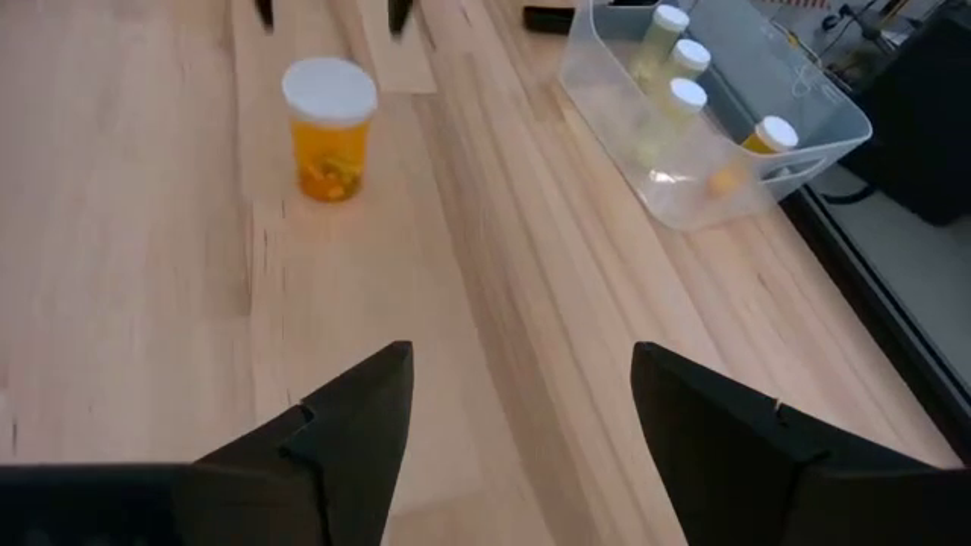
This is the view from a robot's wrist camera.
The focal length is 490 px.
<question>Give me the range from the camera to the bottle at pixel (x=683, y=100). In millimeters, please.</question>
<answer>317 millimeters</answer>
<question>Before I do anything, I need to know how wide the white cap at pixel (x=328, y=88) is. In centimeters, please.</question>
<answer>4.4 centimeters</answer>
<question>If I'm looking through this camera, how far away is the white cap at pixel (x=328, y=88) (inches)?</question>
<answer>9.5 inches</answer>
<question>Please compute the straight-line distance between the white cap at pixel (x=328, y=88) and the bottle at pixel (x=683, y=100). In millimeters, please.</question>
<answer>220 millimeters</answer>
